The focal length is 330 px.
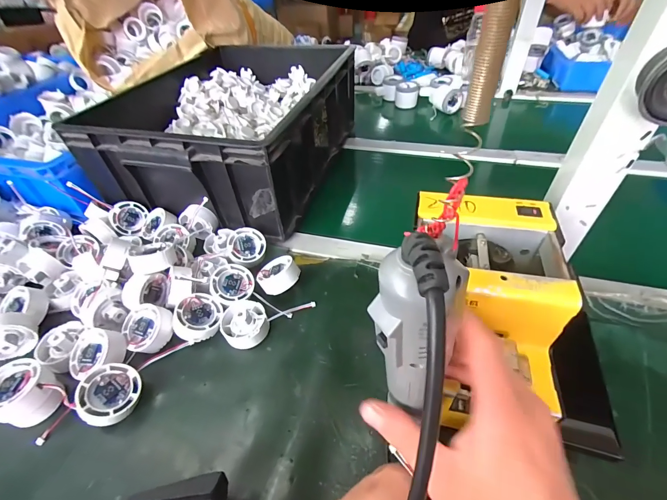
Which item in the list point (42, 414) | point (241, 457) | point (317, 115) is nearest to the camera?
point (241, 457)

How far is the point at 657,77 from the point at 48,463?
1.942 ft

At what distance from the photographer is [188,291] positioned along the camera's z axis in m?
0.399

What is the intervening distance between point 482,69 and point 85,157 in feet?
1.986

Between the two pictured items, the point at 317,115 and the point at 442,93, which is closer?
the point at 317,115

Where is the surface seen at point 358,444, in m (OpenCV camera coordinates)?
(0.024, 0.183, 0.307)

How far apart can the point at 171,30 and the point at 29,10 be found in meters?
1.244

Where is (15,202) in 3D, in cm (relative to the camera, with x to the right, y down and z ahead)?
(-56.1, -8.4, 57.6)

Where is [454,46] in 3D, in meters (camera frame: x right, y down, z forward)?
(0.394, -0.665, 1.065)

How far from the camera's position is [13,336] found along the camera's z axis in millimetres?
384

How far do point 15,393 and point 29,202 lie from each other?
389 millimetres

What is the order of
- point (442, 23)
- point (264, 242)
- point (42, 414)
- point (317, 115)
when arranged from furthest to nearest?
point (442, 23)
point (317, 115)
point (264, 242)
point (42, 414)

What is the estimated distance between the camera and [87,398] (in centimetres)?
31.5

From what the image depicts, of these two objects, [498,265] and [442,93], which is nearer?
[498,265]

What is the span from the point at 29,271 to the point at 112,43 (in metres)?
0.693

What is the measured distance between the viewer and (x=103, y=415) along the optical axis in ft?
1.036

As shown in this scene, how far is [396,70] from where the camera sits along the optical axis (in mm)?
1039

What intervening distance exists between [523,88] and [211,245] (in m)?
0.946

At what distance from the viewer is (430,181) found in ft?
3.652

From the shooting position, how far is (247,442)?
312 mm

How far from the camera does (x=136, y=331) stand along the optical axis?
376mm

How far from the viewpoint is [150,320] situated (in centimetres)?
38.1

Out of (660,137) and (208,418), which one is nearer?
(660,137)
